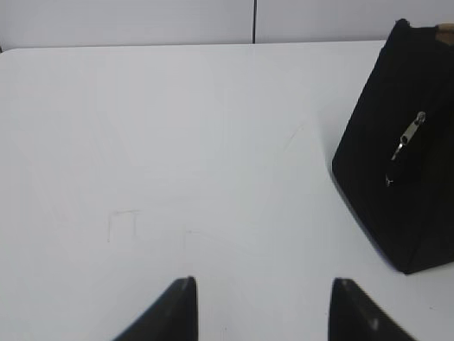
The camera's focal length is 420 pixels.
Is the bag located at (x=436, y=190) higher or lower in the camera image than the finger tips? In the camera image, the bag located at (x=436, y=190) appears higher than the finger tips.
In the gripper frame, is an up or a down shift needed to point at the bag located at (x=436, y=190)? Go down.
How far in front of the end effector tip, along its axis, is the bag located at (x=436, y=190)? Still 8.7 inches.
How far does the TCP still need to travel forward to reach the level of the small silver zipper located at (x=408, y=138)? 9.5 inches ahead.
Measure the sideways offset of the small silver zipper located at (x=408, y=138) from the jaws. Something like 4.7 inches to the right.
